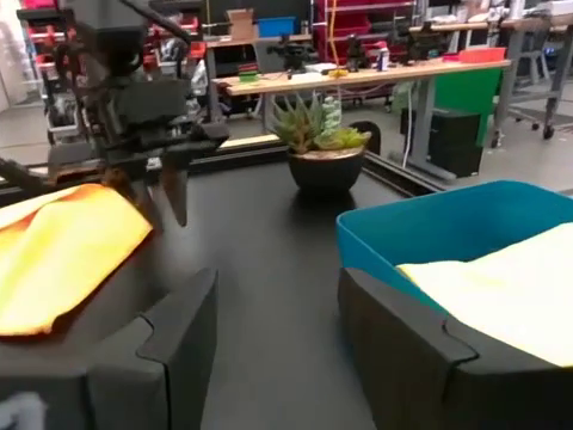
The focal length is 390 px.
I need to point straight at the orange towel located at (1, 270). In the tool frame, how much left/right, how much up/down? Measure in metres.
left 0.237 and down 0.119
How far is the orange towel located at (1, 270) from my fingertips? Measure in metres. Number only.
0.348
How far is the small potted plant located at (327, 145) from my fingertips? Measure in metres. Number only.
0.395
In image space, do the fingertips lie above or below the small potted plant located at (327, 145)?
below
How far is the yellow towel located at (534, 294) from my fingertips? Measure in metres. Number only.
0.256
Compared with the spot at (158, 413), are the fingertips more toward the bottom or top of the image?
top
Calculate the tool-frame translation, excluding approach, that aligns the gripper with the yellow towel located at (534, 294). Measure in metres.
right 0.196 and down 0.090
